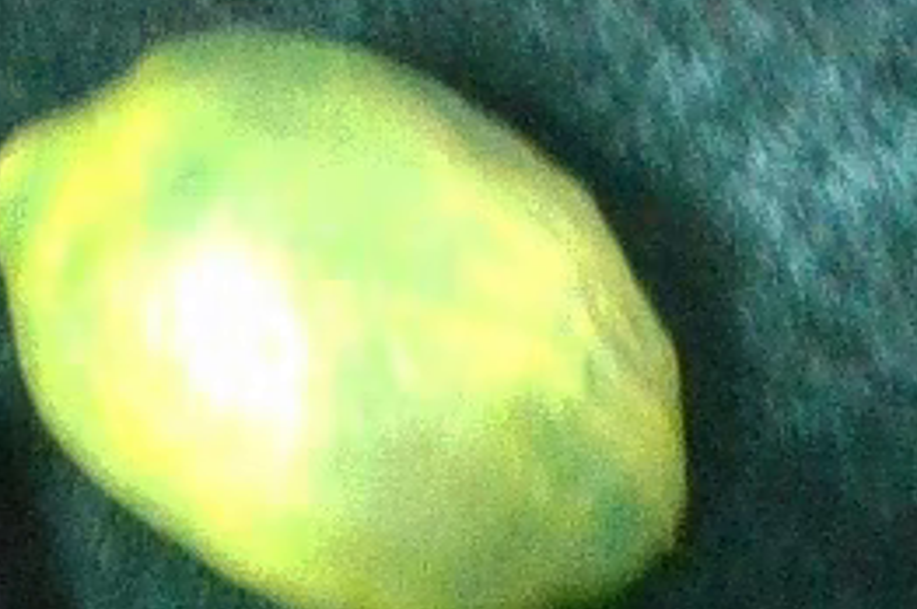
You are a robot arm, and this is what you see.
Query: Roughly how long would you say the fruit at pixel (334, 327) is?
(A) 9 cm (B) 4 cm (C) 40 cm (D) 19 cm
Result: (A)
Query: Does a 2.6 cm opening suffice to grasp the fruit at pixel (334, 327) across its width?
(A) No (B) Yes
Result: (A)
Query: If I'm looking through this camera, how far away is the fruit at pixel (334, 327)?
(A) 22 cm (B) 16 cm
Result: (A)
